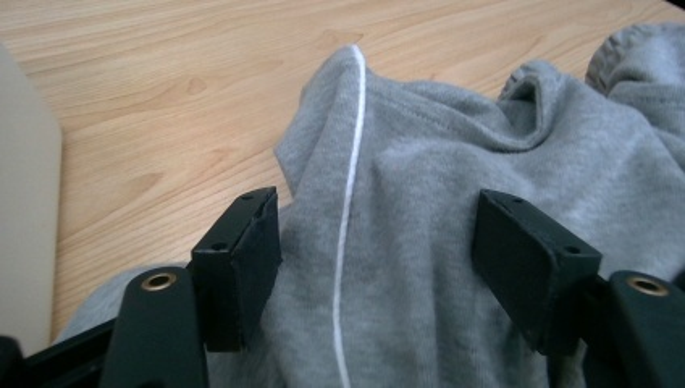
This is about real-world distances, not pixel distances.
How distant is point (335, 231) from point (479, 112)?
9.0cm

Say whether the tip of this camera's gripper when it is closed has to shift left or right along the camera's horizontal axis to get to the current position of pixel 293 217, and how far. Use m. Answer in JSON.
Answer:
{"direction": "left", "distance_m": 0.026}

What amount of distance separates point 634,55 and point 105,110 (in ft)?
0.858

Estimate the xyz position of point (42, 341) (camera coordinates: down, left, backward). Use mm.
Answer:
(53, 108, -126)

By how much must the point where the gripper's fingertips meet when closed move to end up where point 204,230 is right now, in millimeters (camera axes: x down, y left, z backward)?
(9, 74, -48)

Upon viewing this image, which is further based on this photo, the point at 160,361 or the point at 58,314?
the point at 58,314

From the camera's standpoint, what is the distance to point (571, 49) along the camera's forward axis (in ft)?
0.890

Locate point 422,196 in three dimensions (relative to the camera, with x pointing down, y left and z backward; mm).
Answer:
(1, -23, -103)

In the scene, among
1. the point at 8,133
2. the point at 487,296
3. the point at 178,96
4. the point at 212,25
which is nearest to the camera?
the point at 487,296

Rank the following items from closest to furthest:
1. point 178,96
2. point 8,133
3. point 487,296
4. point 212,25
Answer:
point 487,296 < point 8,133 < point 178,96 < point 212,25

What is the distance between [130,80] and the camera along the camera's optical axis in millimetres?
215

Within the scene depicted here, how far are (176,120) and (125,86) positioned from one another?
4.6cm

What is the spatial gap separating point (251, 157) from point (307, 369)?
0.124 meters

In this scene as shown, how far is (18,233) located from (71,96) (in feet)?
0.383

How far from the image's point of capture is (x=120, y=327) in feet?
0.182

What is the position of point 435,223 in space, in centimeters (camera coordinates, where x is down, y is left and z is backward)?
(0.8, -2.7, -10.1)

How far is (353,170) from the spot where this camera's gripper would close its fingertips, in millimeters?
16

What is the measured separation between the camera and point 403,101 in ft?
0.429

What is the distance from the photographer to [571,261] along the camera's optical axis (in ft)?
0.218

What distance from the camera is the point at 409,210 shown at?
0.101 metres

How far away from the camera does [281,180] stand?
7.13 inches

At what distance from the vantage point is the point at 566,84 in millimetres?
145

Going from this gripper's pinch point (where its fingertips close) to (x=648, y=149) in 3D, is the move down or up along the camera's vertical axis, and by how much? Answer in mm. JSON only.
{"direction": "up", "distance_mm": 21}

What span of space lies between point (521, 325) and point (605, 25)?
0.335 meters

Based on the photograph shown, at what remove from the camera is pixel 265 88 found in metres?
0.220

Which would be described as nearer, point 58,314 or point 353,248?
point 353,248
